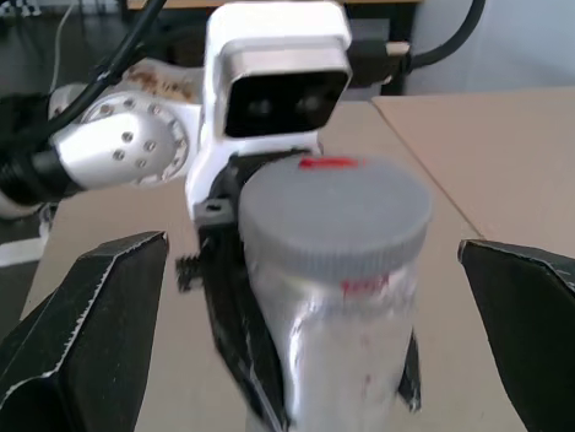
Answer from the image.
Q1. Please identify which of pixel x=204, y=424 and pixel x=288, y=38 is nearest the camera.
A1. pixel x=288, y=38

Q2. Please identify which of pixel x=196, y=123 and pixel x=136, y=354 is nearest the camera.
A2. pixel x=136, y=354

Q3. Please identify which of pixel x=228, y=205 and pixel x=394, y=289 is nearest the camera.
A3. pixel x=394, y=289

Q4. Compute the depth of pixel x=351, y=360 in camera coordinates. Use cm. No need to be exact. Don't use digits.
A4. twelve centimetres

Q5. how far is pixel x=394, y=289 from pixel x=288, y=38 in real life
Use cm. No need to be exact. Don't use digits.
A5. eight centimetres

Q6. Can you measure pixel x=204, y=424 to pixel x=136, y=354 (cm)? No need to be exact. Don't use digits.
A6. twenty-four centimetres

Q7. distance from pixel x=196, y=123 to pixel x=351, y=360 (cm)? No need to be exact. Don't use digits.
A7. sixteen centimetres

